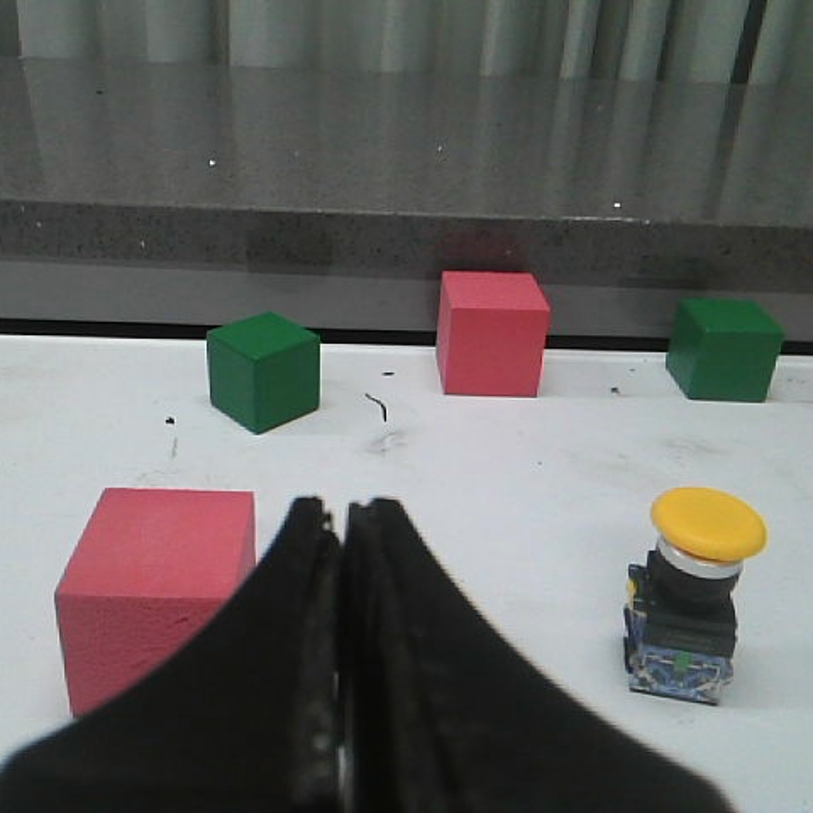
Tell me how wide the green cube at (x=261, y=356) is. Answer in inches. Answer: approximately 2.5 inches
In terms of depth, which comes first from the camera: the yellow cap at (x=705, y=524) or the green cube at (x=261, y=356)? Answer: the yellow cap
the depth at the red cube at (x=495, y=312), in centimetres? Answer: approximately 49.6 centimetres
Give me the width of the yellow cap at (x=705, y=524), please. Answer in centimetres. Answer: approximately 3.7 centimetres
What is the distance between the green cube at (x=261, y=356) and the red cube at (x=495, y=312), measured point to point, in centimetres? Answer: approximately 14.3 centimetres
